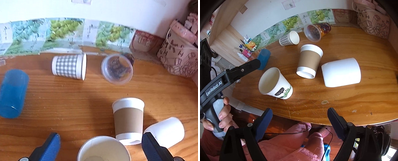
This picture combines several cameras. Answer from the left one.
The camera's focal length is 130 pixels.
the depth at pixel column 112, row 136?
Answer:
25 centimetres
From this vantage point, how far off is pixel column 121, row 34?
Answer:
52 centimetres
Guess how far pixel column 47, row 15 is from the lens.
Answer:
42 centimetres
Is the separation between pixel column 36, row 24 and the camera under 20 centimetres?
Answer:
No
What's the camera depth reading for pixel column 26, row 158?
Answer:
6 centimetres
How far away from the viewer does pixel column 151, row 143 sit?
Answer:
9 centimetres
does pixel column 190, row 76 sit further than 100 centimetres away from the lens
Answer:
No
I need the actual distance from pixel column 26, row 158 to pixel column 190, row 76, not the on-screen one.
Answer:
71 centimetres
